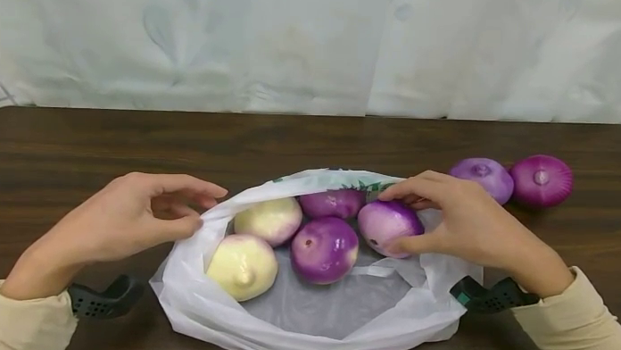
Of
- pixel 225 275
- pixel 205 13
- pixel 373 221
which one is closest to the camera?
pixel 225 275

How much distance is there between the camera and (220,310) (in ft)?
1.12

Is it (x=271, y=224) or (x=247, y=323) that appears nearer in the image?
(x=247, y=323)

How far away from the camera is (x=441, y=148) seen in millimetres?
601

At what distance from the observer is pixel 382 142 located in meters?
0.61

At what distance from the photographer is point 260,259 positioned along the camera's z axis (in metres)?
0.41

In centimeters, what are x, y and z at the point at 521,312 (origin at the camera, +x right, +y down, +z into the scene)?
(18.8, 13.6, 35.7)

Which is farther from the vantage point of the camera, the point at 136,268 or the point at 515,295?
the point at 136,268

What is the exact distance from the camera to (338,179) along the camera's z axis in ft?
1.44

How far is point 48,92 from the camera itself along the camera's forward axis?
60.9 centimetres

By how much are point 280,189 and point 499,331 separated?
284 millimetres

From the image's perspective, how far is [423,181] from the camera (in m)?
0.41

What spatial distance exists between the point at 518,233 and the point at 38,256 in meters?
0.38

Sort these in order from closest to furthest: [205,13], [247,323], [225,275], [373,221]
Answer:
1. [247,323]
2. [225,275]
3. [373,221]
4. [205,13]

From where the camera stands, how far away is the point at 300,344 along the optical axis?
1.132 feet

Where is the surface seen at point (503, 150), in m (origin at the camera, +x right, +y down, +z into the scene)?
(0.280, -0.039, 0.600)

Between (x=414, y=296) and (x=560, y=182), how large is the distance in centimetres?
26.0

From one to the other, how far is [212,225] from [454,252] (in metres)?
0.23

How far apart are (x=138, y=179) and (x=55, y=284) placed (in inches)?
4.22

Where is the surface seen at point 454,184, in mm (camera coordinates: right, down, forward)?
(138, 11, 394)

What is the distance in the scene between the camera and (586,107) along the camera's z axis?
64.4 cm

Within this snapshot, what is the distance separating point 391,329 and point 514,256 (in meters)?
0.13
